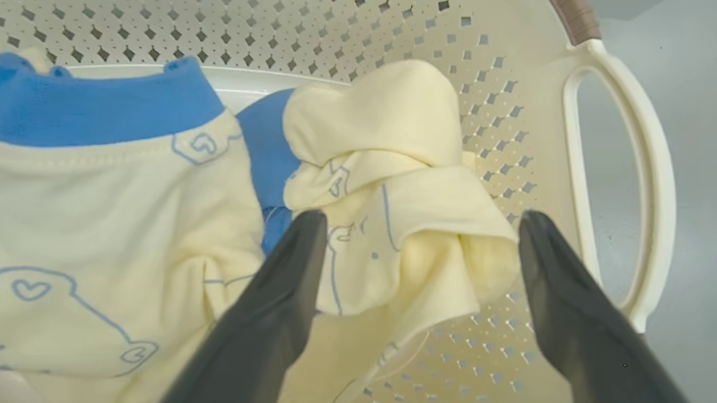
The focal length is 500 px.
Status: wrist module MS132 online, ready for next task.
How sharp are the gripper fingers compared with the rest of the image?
The gripper fingers look blurry, while the things beyond them are clearer.

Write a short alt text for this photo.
A robot gripper reaches over pale yellow and blue clothes in a cream plastic basket with holes in its sides.

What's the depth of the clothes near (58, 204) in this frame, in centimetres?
approx. 17.8 cm

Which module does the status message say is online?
MS132

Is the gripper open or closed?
It's open.

